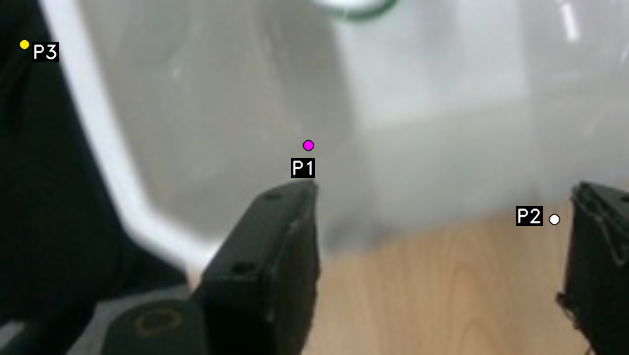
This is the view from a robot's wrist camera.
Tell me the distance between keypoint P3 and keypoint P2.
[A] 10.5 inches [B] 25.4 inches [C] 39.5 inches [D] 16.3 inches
[A] 10.5 inches

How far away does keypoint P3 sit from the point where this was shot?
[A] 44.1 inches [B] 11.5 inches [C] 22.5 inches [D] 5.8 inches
[B] 11.5 inches

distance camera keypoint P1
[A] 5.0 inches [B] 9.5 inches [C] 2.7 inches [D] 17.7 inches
[B] 9.5 inches

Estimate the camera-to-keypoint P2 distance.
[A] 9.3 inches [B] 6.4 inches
[A] 9.3 inches

